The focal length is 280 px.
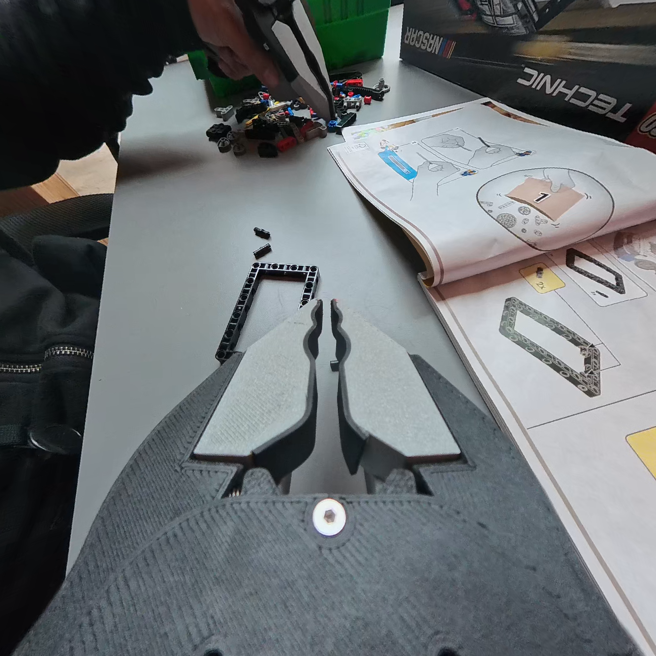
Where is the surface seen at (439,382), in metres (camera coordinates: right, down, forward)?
(0.035, 0.017, 0.085)

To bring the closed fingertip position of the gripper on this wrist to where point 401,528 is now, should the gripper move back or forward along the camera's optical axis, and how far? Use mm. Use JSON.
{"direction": "back", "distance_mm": 104}

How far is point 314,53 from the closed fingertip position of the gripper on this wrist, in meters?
0.320

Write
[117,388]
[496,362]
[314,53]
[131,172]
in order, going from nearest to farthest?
[496,362] → [117,388] → [314,53] → [131,172]

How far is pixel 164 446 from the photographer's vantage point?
6.5cm

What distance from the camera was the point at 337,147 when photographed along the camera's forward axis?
1.028 ft

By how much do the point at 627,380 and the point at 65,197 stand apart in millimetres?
1164

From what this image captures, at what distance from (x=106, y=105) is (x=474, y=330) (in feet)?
1.454

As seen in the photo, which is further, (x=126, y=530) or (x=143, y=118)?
(x=143, y=118)

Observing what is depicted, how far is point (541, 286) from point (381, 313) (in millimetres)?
110

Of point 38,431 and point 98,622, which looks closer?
point 98,622

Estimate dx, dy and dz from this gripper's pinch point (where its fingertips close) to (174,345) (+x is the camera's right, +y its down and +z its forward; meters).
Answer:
(-0.113, 0.027, 0.050)

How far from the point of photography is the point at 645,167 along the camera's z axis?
19.7cm

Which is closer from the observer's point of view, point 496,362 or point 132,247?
point 496,362

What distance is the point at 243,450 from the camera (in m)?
0.065

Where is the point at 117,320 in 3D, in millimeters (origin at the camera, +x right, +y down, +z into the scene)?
(-168, -6, 220)

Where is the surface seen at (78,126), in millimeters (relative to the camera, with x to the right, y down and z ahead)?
(-283, -227, 311)

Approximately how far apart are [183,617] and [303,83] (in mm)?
396

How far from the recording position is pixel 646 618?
0.109m

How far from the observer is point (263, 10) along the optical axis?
0.252 meters

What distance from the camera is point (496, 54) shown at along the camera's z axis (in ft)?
1.008

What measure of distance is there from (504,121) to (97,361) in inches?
17.57

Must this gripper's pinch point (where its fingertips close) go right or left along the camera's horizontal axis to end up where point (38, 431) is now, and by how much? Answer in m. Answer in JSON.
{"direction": "left", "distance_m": 0.182}

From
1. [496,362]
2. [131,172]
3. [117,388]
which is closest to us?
[496,362]

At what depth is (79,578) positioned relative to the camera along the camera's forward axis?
4.5cm

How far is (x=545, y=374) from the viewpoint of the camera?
0.159m

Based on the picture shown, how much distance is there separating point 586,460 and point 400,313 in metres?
0.124
